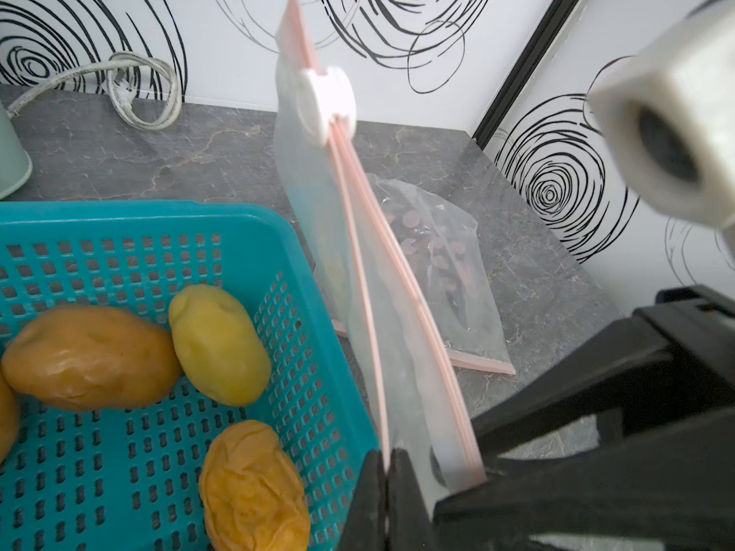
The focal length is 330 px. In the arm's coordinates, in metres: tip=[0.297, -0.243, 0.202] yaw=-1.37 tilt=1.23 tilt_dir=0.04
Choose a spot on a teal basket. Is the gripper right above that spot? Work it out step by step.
Teal basket: pixel (89, 503)
Where the gripper would land: (281, 536)
Offset right in the picture ≈ -0.111 m
Offset up in the picture ≈ 0.016 m
Picture right, in the arm's axes = (cos(yaw), sin(yaw)) = (cos(-1.37), sin(-1.37)) = (0.199, -0.980)
Picture up, in the arm's axes = (-sin(yaw), cos(yaw)) = (0.980, 0.199)
Move = offset right * picture right + offset up * picture up = -0.111 * (0.199, -0.980) + 0.016 * (0.980, 0.199) = (-0.006, 0.112) m
New position = tip + move = (0.297, -0.243) + (-0.006, 0.112) = (0.291, -0.131) m
Distance to move = sqrt((-0.006)^2 + 0.112^2) = 0.112 m
Lined up (within 0.02 m)? 0.112 >= 0.02, so no
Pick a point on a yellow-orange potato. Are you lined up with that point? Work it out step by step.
Yellow-orange potato: pixel (89, 357)
Where the gripper would land: (281, 536)
Offset right in the picture ≈ -0.130 m
Offset up in the picture ≈ 0.077 m
Picture right, in the arm's axes = (cos(yaw), sin(yaw)) = (cos(-1.37), sin(-1.37)) = (0.199, -0.980)
Picture up, in the arm's axes = (-sin(yaw), cos(yaw)) = (0.980, 0.199)
Move = offset right * picture right + offset up * picture up = -0.130 * (0.199, -0.980) + 0.077 * (0.980, 0.199) = (0.050, 0.143) m
New position = tip + move = (0.297, -0.243) + (0.050, 0.143) = (0.347, -0.100) m
Distance to move = sqrt(0.050^2 + 0.143^2) = 0.151 m
Lined up (within 0.02 m)? 0.151 >= 0.02, so no
